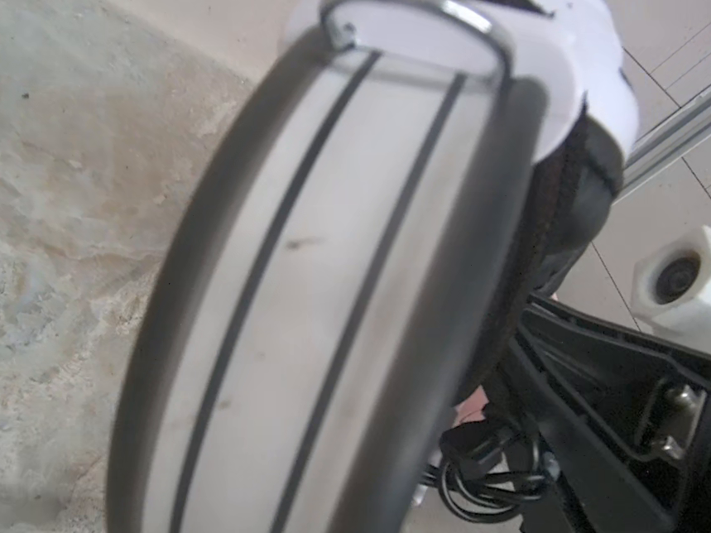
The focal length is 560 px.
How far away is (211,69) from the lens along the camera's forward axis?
0.486m

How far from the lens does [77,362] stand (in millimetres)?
244

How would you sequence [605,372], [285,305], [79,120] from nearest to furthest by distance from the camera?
[285,305]
[605,372]
[79,120]

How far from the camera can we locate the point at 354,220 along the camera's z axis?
0.071 metres

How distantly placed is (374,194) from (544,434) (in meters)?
0.130

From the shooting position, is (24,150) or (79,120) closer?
(24,150)

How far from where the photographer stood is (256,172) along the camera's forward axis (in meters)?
0.072

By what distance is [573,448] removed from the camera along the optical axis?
0.558 ft

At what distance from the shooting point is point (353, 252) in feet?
0.229

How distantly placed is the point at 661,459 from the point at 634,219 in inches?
26.61

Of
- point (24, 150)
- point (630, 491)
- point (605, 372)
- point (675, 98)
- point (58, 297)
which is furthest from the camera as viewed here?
point (675, 98)

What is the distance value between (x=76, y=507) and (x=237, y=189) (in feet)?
0.646

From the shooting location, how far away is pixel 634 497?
0.161 m

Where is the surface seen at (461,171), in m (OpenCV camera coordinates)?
(0.012, -0.010, 0.072)

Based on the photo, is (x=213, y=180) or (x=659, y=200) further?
(x=659, y=200)

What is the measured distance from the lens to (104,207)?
1.028 feet

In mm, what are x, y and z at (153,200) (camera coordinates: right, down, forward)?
(-130, -39, 346)

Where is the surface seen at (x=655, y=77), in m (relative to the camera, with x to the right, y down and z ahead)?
(0.315, -0.183, 0.716)

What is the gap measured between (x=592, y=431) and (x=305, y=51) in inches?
5.33

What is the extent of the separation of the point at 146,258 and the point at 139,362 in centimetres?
26.1

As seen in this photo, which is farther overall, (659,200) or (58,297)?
(659,200)

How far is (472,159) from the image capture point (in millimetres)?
73

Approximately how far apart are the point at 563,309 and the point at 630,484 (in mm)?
55
